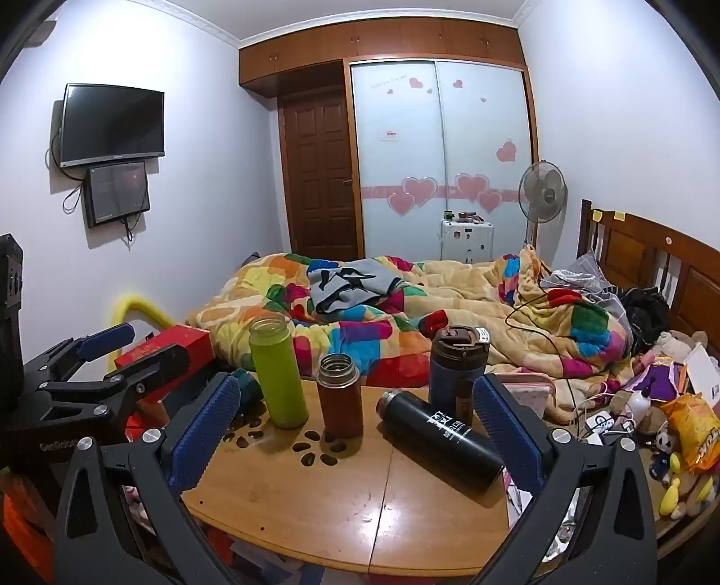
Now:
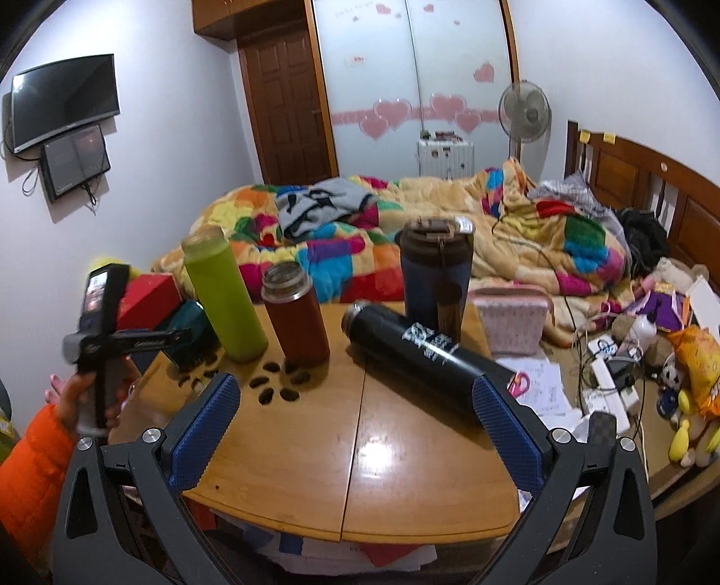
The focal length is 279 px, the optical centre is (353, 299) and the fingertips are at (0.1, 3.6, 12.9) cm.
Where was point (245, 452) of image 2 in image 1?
[288, 501]
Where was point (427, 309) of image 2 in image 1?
[448, 401]
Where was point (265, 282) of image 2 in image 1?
[321, 370]
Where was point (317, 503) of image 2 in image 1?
[350, 543]
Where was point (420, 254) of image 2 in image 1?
[447, 358]
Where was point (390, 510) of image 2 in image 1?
[409, 551]
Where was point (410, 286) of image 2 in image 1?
[435, 382]
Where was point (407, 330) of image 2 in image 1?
[430, 416]
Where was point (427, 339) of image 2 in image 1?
[446, 424]
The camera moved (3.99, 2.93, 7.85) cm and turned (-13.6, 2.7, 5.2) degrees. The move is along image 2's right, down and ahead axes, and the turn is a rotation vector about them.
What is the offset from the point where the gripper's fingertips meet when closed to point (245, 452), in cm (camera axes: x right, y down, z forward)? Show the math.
Same point in image 1: (288, 501)
Lens distortion: too large to triangulate
Depth ≈ 24.7 cm
Right of the camera ≈ -11.4 cm
Down from the camera ≈ 16.2 cm
From the fingertips = (right, down, depth) − fingertips = (-11.4, 16.2, 24.7) − (0.1, 3.6, 12.9) = (-11.5, 12.6, 11.8) cm
Between the fingers? no
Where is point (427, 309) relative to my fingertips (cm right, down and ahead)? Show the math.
Same point in image 1: (448, 401)
Lens distortion: too large to triangulate
Depth ≈ 30.1 cm
Right of the camera ≈ 8.2 cm
Down from the camera ≈ 1.2 cm
From the fingertips = (right, down, depth) − fingertips = (8.2, 1.2, 30.1) − (0.1, 3.6, 12.9) = (8.1, -2.4, 17.2) cm
Between the fingers? no
